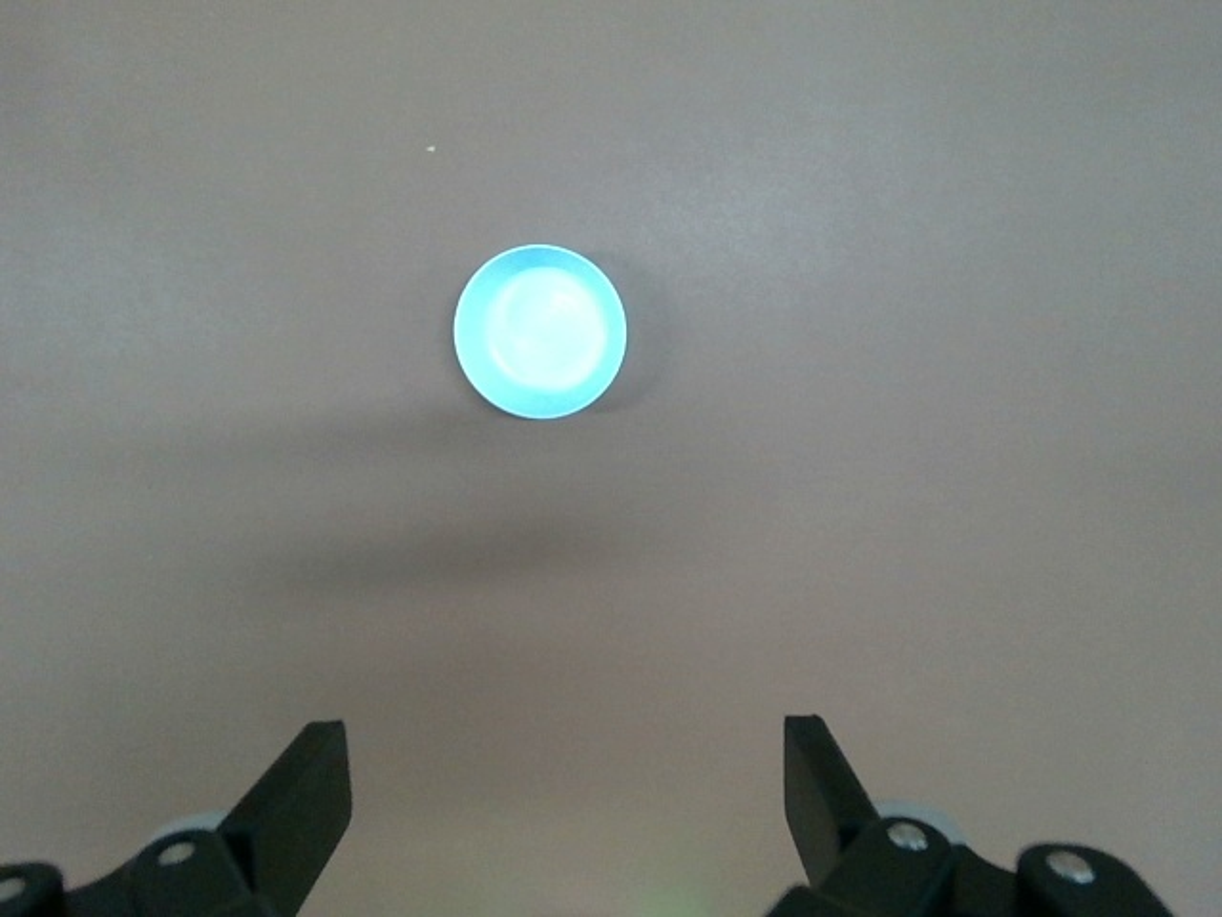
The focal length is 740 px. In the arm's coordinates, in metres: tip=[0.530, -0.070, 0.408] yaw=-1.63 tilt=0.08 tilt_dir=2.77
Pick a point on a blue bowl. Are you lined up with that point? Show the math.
Blue bowl: pixel (539, 331)
Going straight down, the gripper lands at: (609, 435)
Error right in the picture ≈ -0.052 m
Error up in the picture ≈ 0.080 m
Picture right, in the arm's axes = (cos(yaw), sin(yaw)) = (cos(-1.63), sin(-1.63)) = (-0.059, -0.998)
Picture up, in the arm's axes = (-sin(yaw), cos(yaw)) = (0.998, -0.059)
Move = error right · picture right + error up · picture up = -0.052 · (-0.059, -0.998) + 0.080 · (0.998, -0.059) = (0.083, 0.047) m
Target = tip + move = (0.530, -0.070) + (0.083, 0.047) = (0.613, -0.023) m
Distance to move = √(0.083² + 0.047²) = 0.095 m
Lined up (within 0.02 m)? 0.095 ≥ 0.02, so no
